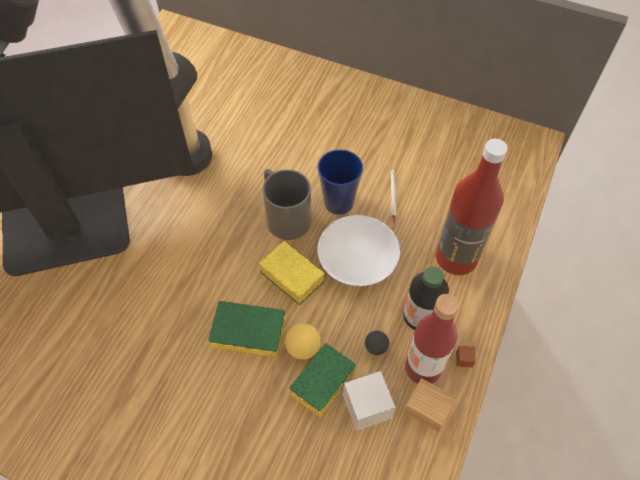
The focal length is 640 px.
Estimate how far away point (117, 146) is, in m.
1.04
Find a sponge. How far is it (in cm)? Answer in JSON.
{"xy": [291, 272], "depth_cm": 109.2}
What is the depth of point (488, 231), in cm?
101.8
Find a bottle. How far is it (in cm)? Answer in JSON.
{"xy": [424, 295], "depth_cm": 98.0}
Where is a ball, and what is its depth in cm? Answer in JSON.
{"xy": [377, 342], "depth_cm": 101.9}
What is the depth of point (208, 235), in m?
1.17
